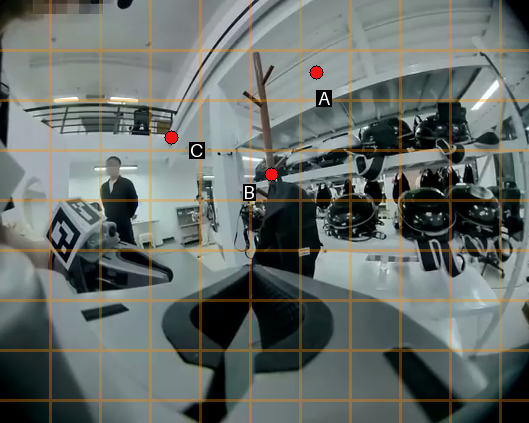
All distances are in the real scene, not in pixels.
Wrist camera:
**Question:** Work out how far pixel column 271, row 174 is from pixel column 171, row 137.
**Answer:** 3.42 m

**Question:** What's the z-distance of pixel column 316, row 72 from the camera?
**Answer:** 1.31 m

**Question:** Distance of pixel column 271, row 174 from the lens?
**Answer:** 0.57 m

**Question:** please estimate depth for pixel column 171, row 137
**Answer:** 2.65 m

